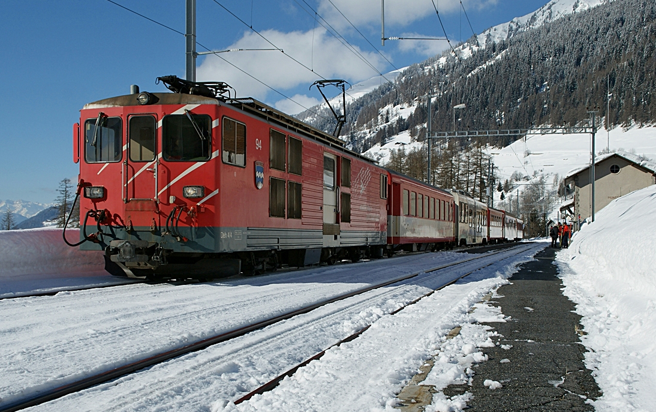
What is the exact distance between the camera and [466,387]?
12.7 ft

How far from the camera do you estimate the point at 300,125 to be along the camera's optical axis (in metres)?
12.9

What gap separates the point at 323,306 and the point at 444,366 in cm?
312

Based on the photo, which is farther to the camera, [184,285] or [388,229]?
[388,229]

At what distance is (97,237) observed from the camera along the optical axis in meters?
9.38

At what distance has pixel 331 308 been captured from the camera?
708 centimetres

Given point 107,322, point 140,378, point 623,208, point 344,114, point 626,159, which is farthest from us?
point 626,159

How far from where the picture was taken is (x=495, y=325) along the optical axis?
6.27 meters

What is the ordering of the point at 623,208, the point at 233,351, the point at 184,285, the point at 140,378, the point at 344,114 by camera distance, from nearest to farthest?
1. the point at 140,378
2. the point at 233,351
3. the point at 184,285
4. the point at 344,114
5. the point at 623,208

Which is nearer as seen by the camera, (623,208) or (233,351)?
(233,351)

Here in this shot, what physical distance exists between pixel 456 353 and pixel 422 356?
37 centimetres

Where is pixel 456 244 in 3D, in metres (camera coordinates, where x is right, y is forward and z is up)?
(8.35, 33.71, -2.55)

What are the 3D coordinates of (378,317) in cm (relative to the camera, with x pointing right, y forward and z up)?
(66, 667, -145)

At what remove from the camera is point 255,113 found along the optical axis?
35.0 feet

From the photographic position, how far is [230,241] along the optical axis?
959 centimetres

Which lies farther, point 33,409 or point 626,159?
point 626,159

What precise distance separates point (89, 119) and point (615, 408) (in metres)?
9.56

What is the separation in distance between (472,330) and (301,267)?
26.9ft

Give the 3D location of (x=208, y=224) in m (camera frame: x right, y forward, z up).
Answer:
(-2.14, 9.17, -0.33)

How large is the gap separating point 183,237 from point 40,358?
504 centimetres

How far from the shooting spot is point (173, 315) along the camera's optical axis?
6.14m

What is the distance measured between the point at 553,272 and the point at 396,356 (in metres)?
10.7

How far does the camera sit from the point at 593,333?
589 centimetres
